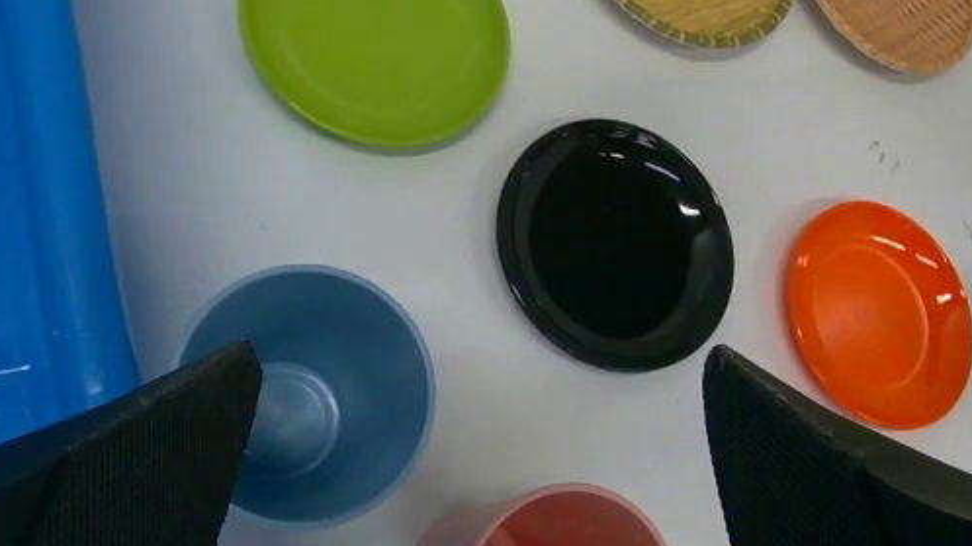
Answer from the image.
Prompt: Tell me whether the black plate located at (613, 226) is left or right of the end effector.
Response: That's right.

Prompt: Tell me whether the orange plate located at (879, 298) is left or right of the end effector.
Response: That's right.

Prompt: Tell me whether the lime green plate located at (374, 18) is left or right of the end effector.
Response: That's left.

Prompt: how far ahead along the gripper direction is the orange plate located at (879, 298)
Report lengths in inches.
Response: Looks like 9.1 in.

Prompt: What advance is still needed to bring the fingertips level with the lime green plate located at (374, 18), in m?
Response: 0.303 m from the fingertips.

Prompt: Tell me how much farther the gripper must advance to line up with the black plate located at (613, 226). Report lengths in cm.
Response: Approx. 22.5 cm.

